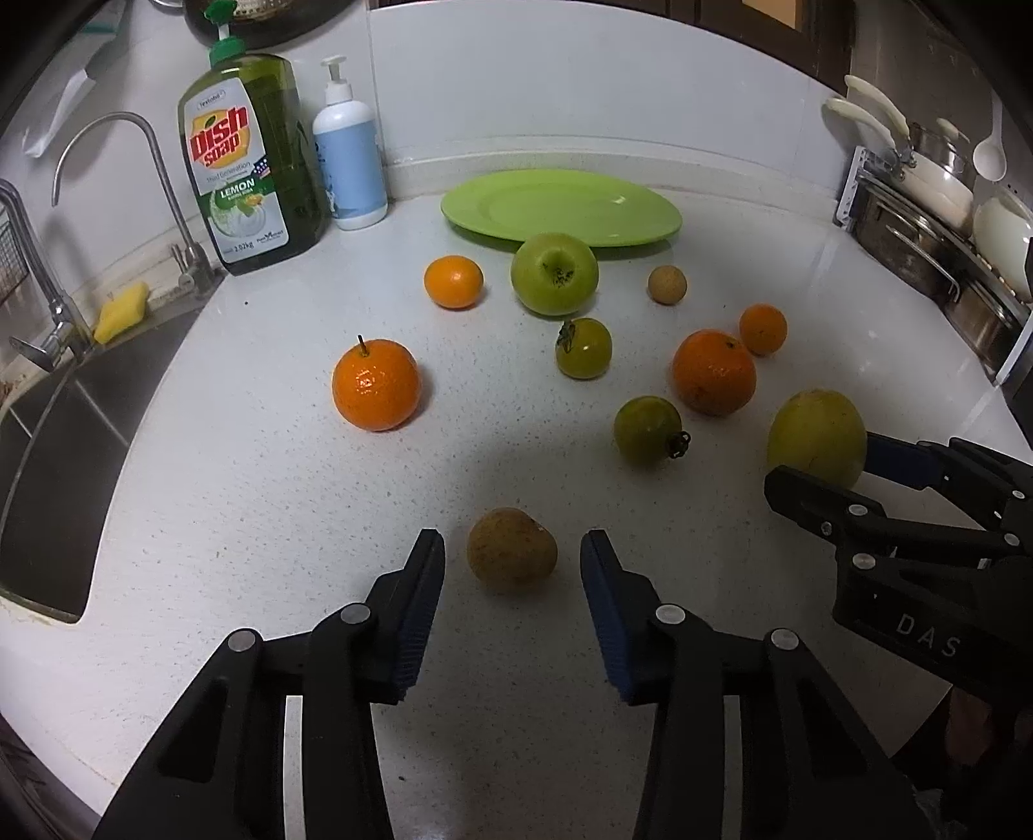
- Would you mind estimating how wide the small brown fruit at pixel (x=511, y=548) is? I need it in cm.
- 2.8 cm
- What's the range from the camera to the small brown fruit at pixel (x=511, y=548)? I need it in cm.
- 11.7 cm
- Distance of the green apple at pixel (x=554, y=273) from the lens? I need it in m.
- 0.199 m
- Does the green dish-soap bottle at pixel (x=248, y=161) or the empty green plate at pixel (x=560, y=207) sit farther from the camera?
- The empty green plate
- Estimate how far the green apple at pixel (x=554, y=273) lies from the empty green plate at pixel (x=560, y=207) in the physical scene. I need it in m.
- 0.196 m
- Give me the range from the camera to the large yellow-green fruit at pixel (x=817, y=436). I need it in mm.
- 123 mm
